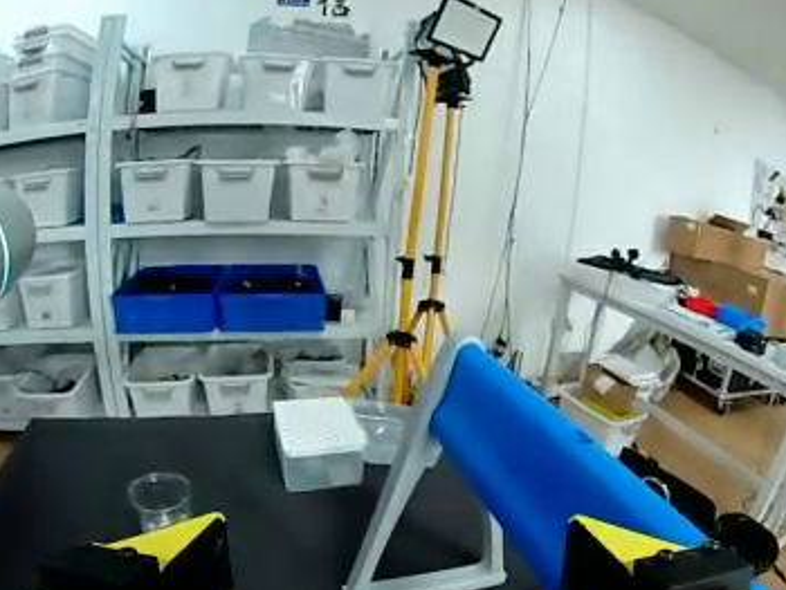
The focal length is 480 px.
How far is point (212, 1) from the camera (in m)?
1.669
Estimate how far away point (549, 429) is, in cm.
23.1
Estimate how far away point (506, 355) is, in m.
2.748
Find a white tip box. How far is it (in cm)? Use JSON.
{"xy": [317, 440], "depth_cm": 57.1}
